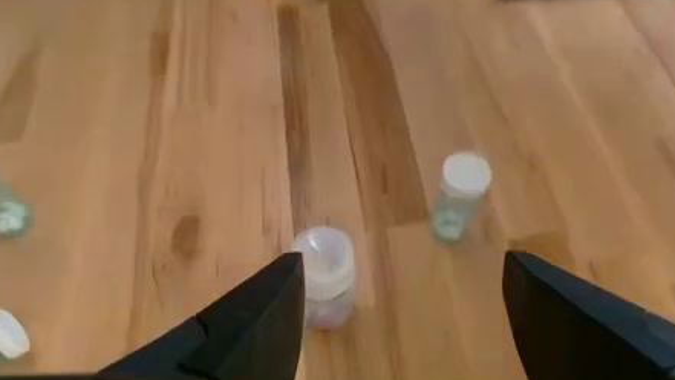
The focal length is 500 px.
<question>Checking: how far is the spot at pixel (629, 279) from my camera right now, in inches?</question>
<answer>Its depth is about 11.4 inches.</answer>
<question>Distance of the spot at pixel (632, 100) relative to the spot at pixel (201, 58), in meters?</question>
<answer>The distance is about 0.338 meters.</answer>
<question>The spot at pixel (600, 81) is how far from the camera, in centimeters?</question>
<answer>38.0 centimeters from the camera.</answer>
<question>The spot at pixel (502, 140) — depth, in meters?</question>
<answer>0.348 meters, roughly.</answer>
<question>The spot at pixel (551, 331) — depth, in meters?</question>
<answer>The spot at pixel (551, 331) sits about 0.082 meters away.</answer>
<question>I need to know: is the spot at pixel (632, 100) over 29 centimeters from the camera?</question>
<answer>yes</answer>
